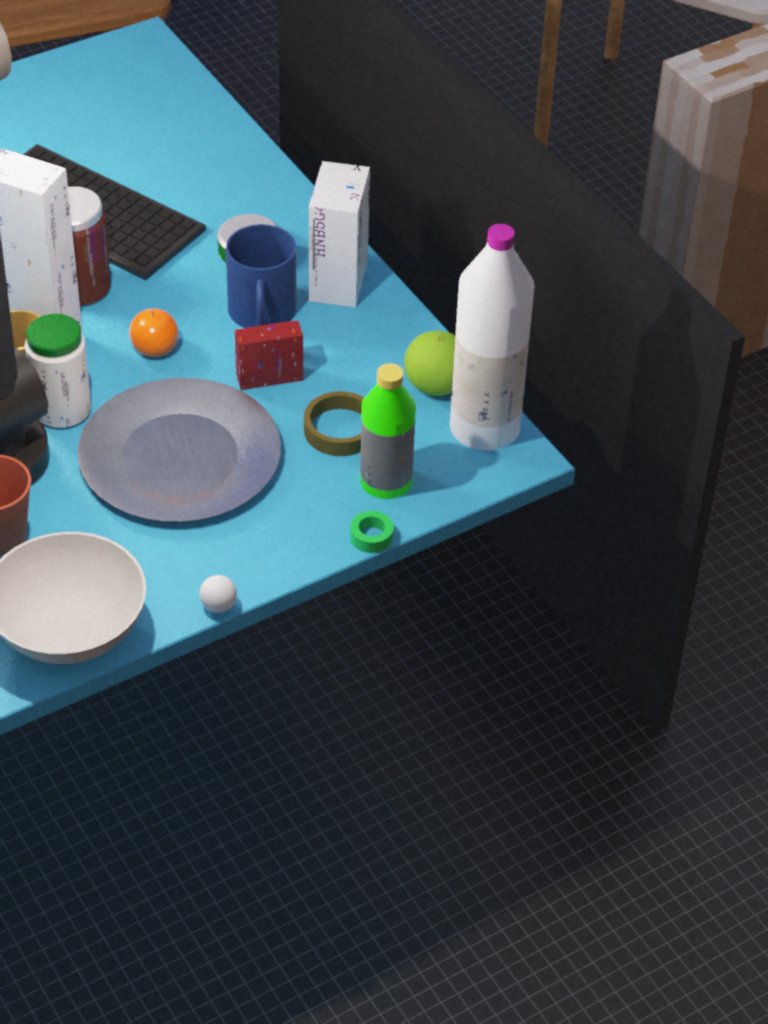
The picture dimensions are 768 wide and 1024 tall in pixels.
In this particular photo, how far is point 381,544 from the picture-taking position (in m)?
2.566

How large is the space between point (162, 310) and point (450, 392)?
0.384 m

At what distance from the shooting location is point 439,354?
270.6cm

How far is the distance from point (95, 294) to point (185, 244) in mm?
162

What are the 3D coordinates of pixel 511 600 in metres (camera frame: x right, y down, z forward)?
(0.199, 0.138, 3.402)

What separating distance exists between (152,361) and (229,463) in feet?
0.700

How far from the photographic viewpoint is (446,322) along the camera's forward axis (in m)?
3.341

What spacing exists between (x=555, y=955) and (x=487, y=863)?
17.2 centimetres

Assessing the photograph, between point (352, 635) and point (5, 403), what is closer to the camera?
point (5, 403)

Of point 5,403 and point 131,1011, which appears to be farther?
point 131,1011

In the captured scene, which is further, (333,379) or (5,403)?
(333,379)

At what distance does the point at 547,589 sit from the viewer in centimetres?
338.1

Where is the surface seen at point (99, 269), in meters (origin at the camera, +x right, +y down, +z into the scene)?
(-0.369, -0.315, 2.825)

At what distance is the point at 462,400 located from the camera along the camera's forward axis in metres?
2.653

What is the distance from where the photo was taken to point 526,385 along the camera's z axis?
3.186 meters

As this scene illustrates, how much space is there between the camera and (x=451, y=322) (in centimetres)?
332.6

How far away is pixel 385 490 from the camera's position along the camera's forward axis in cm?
262.2
